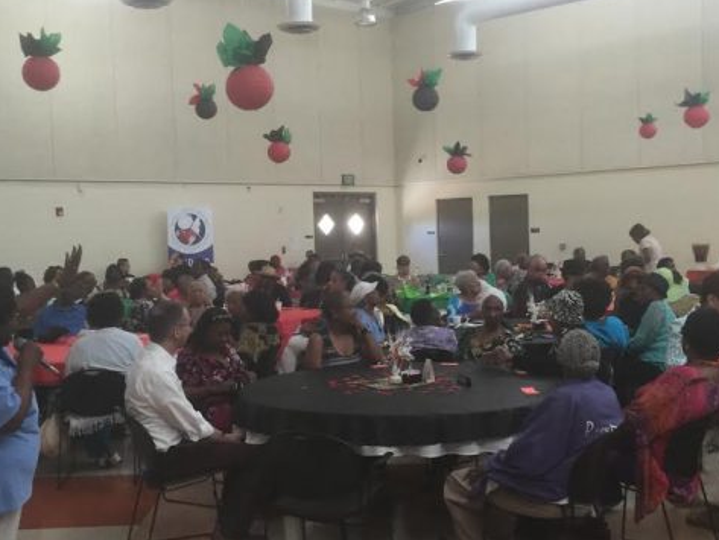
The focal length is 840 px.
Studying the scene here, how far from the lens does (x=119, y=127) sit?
12513 mm

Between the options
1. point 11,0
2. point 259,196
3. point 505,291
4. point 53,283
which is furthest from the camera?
point 259,196

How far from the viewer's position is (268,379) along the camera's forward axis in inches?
179

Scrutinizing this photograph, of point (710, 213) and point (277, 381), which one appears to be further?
point (710, 213)

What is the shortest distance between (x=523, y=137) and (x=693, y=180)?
3.00 m

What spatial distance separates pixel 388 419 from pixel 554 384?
1.07 m

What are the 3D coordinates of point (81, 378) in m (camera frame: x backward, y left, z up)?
(-4.95, 1.65, -0.64)

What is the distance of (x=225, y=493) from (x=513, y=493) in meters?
1.49

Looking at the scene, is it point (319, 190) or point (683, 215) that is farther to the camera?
point (319, 190)

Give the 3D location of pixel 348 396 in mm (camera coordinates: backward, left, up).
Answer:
(-4044, 51, -611)

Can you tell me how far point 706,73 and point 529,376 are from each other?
9.58 metres

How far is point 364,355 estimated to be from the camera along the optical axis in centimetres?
505

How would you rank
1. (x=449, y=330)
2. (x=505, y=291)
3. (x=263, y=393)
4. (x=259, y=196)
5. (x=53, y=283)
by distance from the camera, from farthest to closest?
(x=259, y=196)
(x=505, y=291)
(x=449, y=330)
(x=263, y=393)
(x=53, y=283)

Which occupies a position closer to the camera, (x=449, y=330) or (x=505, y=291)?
(x=449, y=330)

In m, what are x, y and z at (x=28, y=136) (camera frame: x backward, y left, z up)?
(-11.56, 4.57, 1.84)

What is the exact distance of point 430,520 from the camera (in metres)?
4.42

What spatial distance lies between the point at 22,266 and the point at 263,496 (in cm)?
883

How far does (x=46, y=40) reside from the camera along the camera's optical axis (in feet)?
25.4

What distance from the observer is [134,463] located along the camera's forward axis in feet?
18.9

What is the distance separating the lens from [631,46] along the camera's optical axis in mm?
13043

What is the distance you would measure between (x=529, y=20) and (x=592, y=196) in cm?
320

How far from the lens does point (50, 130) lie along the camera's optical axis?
11.8 m

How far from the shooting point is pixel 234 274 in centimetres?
1396
